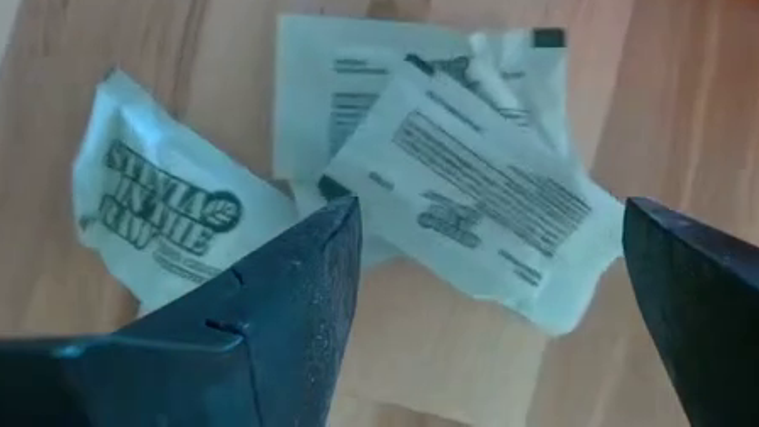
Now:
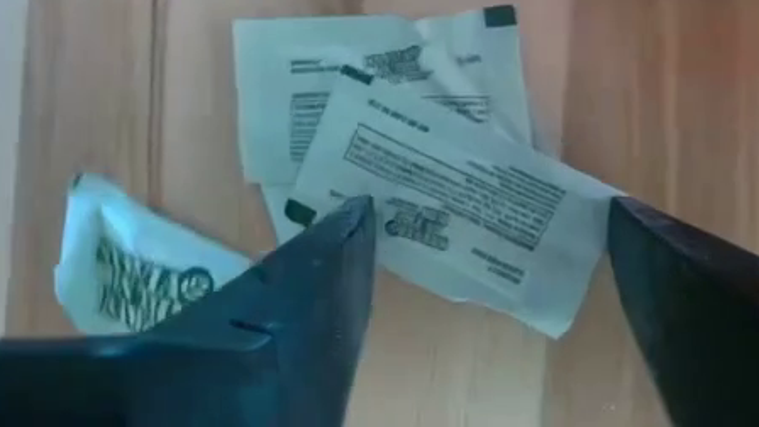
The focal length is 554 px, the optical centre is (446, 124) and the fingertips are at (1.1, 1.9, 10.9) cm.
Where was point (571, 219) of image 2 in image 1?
[591, 234]
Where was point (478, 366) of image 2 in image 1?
[483, 359]
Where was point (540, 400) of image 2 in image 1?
[533, 394]
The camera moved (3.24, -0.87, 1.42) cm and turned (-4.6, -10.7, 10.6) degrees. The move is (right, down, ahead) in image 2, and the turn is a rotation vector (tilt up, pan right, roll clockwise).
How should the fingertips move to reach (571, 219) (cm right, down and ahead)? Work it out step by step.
In image 1: (591, 234)
Lens distortion: small
Without the rotation = (591, 234) rotated by (4.6, 10.7, -10.6) degrees = (721, 155)
Shift in x = 721 - 571 = 150 px
Pixels from centre = 721 - 446 = 275 px
Depth = (focal length × move right - pixels from centre × move ahead) / shift = (554 × 3.24 - 275 × 1.42) / 150 = (1794.96 - 390.5) / 150 = 1404.46 / 150 = 9.4 cm
Right of the camera = (x - centre x) × depth / focal length = (571 - 446) × 9.4 / 554 = 2.1 cm
Down from the camera = (y - centre y) × depth / focal length = (219 - 124) × 9.4 / 554 = 1.6 cm
From the fingertips = (right, down, depth) - fingertips = (2.1, 1.6, 9.4) - (1.1, 1.9, 10.9) = (1.0, -0.3, -1.5) cm
Would the fingertips close on that exact spot? yes
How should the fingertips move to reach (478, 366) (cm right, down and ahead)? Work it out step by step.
In image 1: (483, 359)
Lens distortion: small
Without the rotation = (483, 359) rotated by (4.6, 10.7, -10.6) degrees = (626, 296)
Shift in x = 626 - 478 = 148 px
Pixels from centre = 626 - 446 = 180 px
Depth = (focal length × move right - pixels from centre × move ahead) / shift = (554 × 3.24 - 180 × 1.42) / 148 = (1794.96 - 255.6) / 148 = 1539.36 / 148 = 10.4 cm
Right of the camera = (x - centre x) × depth / focal length = (478 - 446) × 10.4 / 554 = 0.6 cm
Down from the camera = (y - centre y) × depth / focal length = (366 - 124) × 10.4 / 554 = 4.5 cm
From the fingertips = (right, down, depth) - fingertips = (0.6, 4.5, 10.4) - (1.1, 1.9, 10.9) = (-0.5, 2.6, -0.5) cm
Would the fingertips close on that exact spot? no
